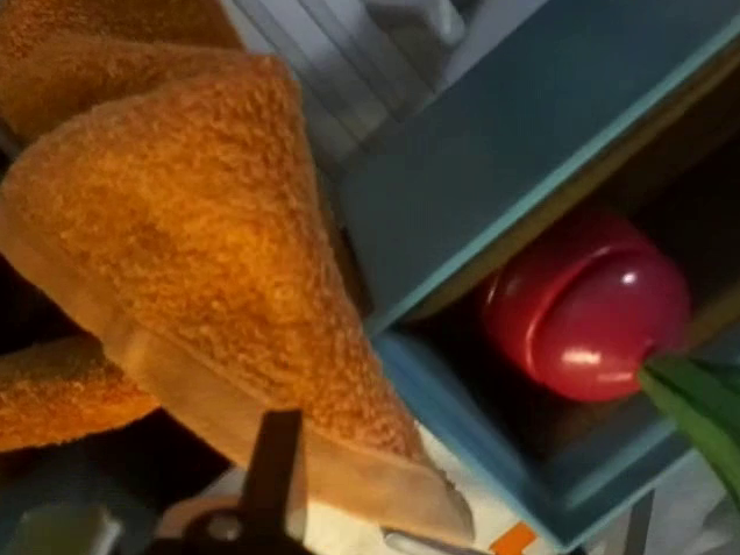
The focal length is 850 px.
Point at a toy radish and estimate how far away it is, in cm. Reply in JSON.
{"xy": [592, 311], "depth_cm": 21.5}
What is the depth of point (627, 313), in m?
0.216
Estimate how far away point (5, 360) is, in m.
0.284
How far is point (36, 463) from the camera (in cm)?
31.8
